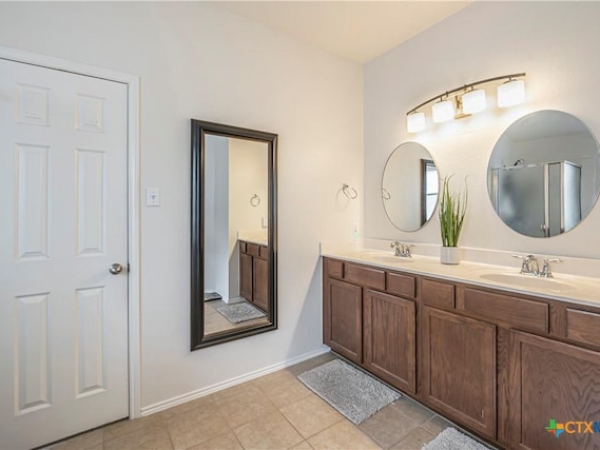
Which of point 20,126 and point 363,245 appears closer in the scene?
point 20,126

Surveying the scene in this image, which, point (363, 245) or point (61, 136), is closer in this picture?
point (61, 136)

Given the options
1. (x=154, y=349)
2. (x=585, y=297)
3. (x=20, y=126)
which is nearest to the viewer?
(x=585, y=297)

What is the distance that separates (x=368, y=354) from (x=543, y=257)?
128 centimetres

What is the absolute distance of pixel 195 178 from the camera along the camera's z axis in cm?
194

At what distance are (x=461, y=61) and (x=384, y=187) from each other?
1080 mm

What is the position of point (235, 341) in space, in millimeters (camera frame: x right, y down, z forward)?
(-468, 850, 2181)

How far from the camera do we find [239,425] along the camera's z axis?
1.76 m

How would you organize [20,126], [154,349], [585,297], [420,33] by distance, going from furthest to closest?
1. [420,33]
2. [154,349]
3. [20,126]
4. [585,297]

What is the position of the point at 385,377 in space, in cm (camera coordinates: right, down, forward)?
(59, 106, 208)

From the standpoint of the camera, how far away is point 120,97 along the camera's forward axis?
175cm

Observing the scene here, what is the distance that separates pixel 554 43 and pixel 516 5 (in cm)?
37

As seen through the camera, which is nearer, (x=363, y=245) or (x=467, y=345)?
(x=467, y=345)

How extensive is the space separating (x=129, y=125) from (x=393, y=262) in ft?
6.51

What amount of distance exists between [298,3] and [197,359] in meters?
2.51

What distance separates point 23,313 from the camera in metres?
1.53

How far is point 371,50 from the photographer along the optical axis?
265 cm

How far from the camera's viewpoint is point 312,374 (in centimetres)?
229

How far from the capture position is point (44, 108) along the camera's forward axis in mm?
1552

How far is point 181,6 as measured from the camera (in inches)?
75.9

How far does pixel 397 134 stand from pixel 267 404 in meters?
2.33

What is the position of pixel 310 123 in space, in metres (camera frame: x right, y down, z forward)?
(0.09, -0.86, 2.55)

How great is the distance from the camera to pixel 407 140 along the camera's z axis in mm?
2558
